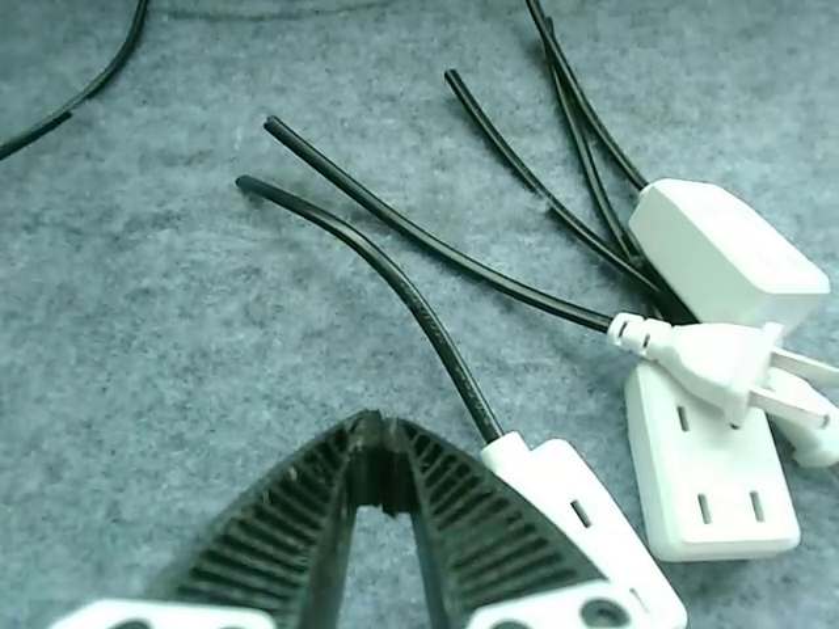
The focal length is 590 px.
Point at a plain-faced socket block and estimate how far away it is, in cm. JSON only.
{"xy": [726, 249], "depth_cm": 15.5}
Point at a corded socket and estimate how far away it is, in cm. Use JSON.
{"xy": [578, 506], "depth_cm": 14.4}
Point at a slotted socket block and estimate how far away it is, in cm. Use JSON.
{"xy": [708, 478], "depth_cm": 14.4}
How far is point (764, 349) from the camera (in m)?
0.142
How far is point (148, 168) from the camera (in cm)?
20.8
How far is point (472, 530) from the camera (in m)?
0.092
